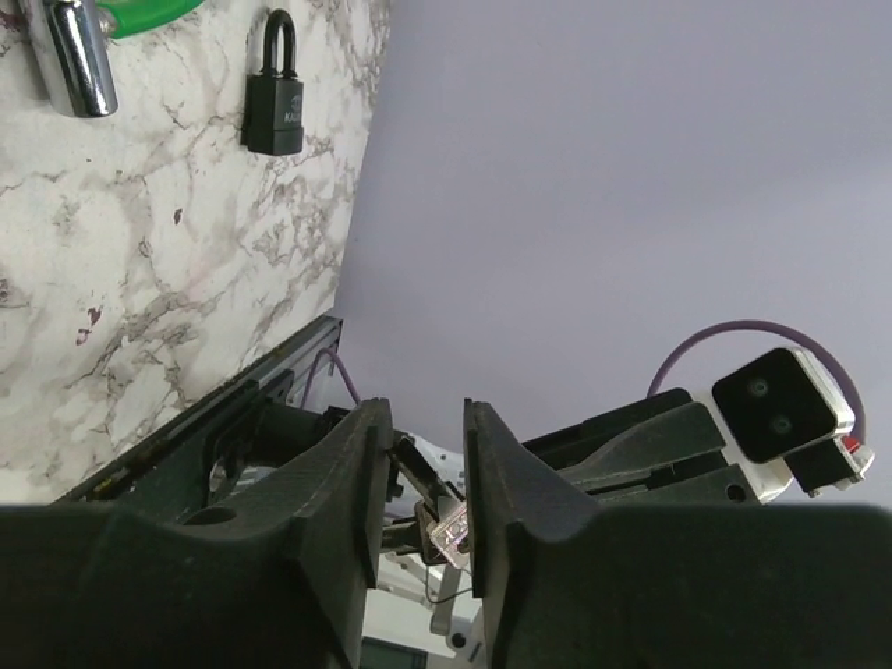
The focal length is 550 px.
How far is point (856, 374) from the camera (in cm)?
79.2
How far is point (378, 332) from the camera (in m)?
0.817
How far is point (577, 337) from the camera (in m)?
0.803
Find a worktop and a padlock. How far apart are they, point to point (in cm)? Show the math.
Worktop: at (169, 279), depth ~ 31.9 cm
Padlock: at (272, 98), depth ~ 35.1 cm
Gap across the image ~ 13.1 cm
Depth gap = 35.1 - 31.9 = 3.2 cm
Total distance = sqrt(gap across the image**2 + depth gap**2) = sqrt(13.1**2 + 3.2**2) = 13.5 cm
